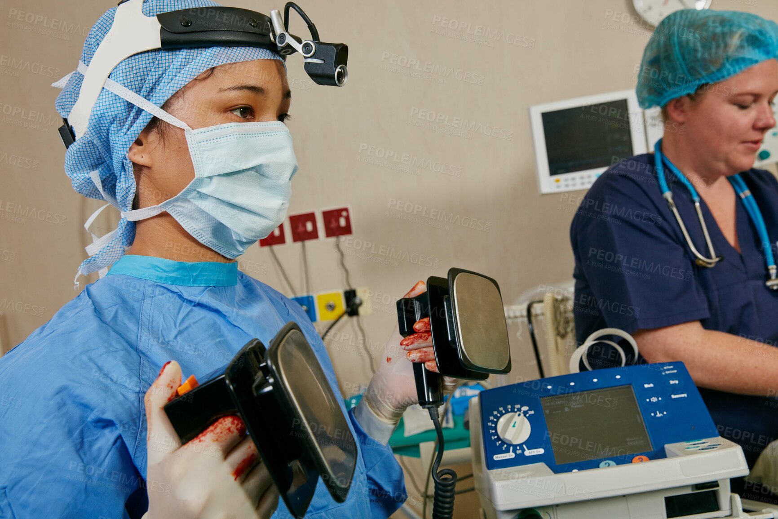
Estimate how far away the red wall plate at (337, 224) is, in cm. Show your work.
Edge pixels: (334, 208), (338, 236)
Actual size ~ 11.5 cm
Size in the image = sqrt((338 - 334)**2 + (236 - 208)**2) = 28 px
Focal length ~ 580 px
Depth = focal length * actual size / size in the image = 580 * 11.5 / 28 = 238.2 cm
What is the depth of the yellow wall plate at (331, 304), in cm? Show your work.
Edge pixels: (328, 292), (332, 320)
Actual size ~ 11.7 cm
Size in the image = sqrt((332 - 328)**2 + (320 - 292)**2) = 28 px
Depth = focal length * actual size / size in the image = 580 * 11.7 / 28 = 242.4 cm
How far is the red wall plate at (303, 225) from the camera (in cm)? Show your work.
Edge pixels: (301, 213), (305, 241)
Actual size ~ 11.4 cm
Size in the image = sqrt((305 - 301)**2 + (241 - 213)**2) = 28 px
Depth = focal length * actual size / size in the image = 580 * 11.4 / 28 = 236.1 cm
